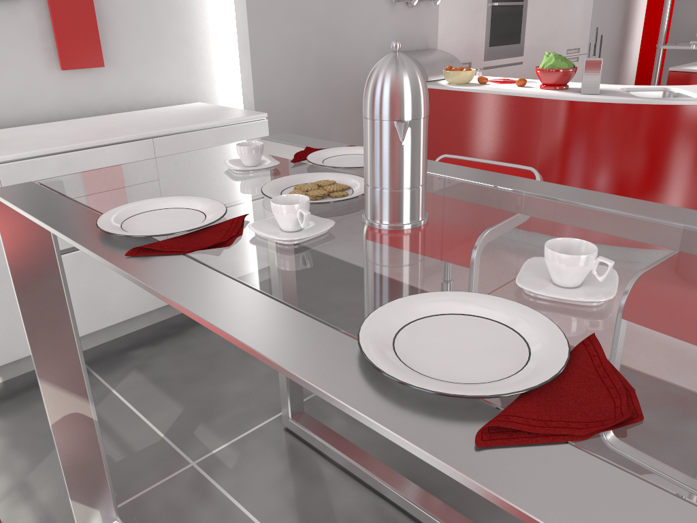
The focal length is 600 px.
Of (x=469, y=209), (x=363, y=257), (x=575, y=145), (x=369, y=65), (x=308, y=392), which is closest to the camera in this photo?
(x=363, y=257)

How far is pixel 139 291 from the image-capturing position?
2658mm

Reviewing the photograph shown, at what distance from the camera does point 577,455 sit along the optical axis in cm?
48

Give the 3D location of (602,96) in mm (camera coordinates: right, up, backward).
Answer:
(1320, 857, -3135)

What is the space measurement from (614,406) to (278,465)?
1.55 meters

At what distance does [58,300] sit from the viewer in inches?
54.8

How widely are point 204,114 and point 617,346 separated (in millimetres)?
2581

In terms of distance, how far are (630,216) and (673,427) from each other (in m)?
0.58

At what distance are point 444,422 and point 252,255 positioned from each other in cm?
46

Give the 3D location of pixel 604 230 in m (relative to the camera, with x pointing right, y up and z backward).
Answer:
(0.40, 0.05, -0.95)

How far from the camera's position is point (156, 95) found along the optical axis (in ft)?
10.5

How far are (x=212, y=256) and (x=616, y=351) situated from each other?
1.83 ft

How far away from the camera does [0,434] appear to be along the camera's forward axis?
209cm

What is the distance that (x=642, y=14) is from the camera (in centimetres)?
662

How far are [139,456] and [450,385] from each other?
1.70 meters

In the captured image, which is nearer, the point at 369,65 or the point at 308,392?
the point at 308,392

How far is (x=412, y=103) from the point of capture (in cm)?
91

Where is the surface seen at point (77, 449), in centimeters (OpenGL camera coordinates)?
(-69, -48, -154)

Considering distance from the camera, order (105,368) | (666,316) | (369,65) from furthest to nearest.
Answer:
(369,65) > (105,368) > (666,316)

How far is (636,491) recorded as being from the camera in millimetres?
445

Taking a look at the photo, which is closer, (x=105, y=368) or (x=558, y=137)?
(x=105, y=368)

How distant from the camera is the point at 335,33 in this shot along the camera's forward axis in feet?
12.0

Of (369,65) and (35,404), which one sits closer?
(35,404)
